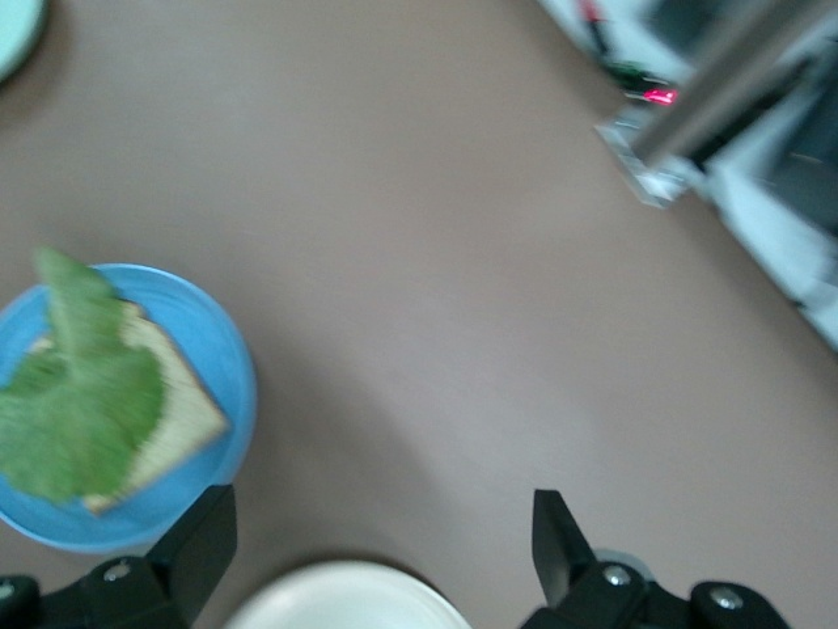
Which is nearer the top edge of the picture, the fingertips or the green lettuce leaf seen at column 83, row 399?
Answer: The green lettuce leaf seen at column 83, row 399
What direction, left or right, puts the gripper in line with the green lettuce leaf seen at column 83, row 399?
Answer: Left
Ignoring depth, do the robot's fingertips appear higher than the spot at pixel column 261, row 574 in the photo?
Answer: Yes
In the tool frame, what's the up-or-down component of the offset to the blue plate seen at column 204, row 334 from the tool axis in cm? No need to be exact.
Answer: Up by 2 cm
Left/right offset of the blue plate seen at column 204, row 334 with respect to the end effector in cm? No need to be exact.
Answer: Left by 15 cm
